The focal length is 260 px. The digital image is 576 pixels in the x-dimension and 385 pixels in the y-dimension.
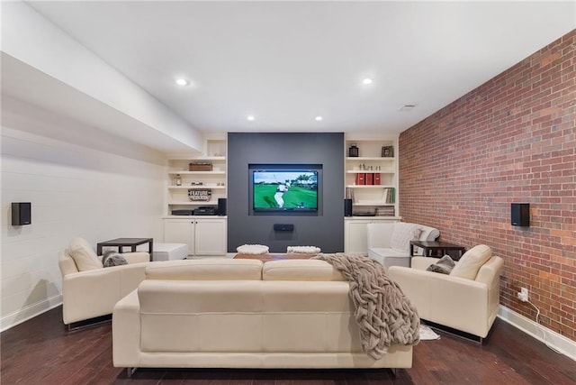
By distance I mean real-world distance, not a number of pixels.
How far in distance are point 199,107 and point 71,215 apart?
218 centimetres

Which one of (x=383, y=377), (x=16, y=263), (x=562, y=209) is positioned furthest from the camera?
(x=16, y=263)

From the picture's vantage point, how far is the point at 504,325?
2.64 meters

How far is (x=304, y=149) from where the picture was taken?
552cm

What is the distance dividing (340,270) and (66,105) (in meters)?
3.16

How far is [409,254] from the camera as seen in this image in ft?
13.6

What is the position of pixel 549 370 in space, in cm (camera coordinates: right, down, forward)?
(194, 132, 196)

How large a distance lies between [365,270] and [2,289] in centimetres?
334

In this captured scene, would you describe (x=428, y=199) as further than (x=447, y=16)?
Yes

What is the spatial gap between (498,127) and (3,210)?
516 cm

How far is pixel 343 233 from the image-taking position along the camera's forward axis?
546 cm

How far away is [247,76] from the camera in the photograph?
9.58 feet

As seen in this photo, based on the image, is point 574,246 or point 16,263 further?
point 16,263

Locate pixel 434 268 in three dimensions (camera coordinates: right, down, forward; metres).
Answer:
(1.49, 0.77, 2.68)

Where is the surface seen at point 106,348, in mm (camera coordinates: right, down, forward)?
(-1519, 1304, 2213)

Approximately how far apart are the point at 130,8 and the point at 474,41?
2746 millimetres

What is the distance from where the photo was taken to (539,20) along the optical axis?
202 cm

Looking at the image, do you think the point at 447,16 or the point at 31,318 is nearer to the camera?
the point at 447,16

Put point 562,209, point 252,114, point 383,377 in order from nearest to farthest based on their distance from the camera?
point 383,377 < point 562,209 < point 252,114

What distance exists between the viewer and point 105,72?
260 centimetres

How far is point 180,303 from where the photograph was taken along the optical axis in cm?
181

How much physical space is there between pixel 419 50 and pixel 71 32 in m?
2.98

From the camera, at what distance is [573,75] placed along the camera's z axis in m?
2.16
